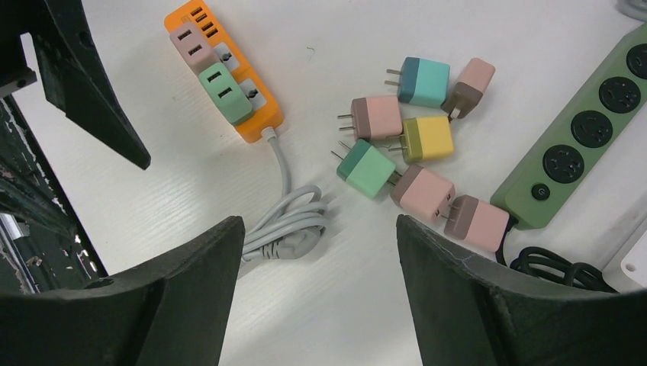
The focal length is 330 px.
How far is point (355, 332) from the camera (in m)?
0.315
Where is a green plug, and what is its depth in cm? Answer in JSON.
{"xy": [225, 91], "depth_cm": 28.1}
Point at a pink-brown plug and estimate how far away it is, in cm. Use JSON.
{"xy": [191, 42], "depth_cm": 28.6}
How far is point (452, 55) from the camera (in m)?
0.357
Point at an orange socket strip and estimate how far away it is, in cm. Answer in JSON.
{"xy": [259, 122], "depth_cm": 32.0}
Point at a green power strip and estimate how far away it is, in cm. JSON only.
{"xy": [587, 130], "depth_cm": 30.8}
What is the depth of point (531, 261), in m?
0.302
